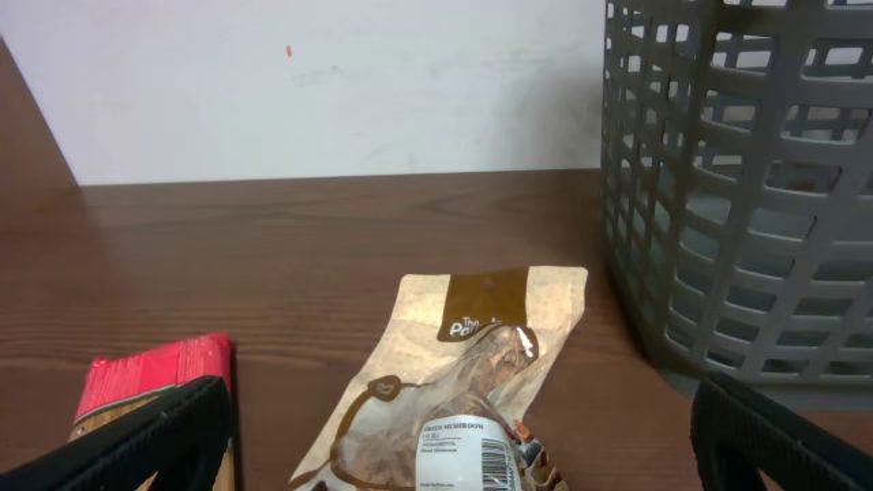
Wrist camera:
Seen from the wrist camera, the brown packet at (423, 431) is offset from the fingertips by 8 mm left.
The gripper-frame vertical offset from the gripper line to the brown packet at (423, 431) comes out to 111 mm down.
The gripper's remaining advance to be level with the brown packet at (423, 431) is 89 mm.
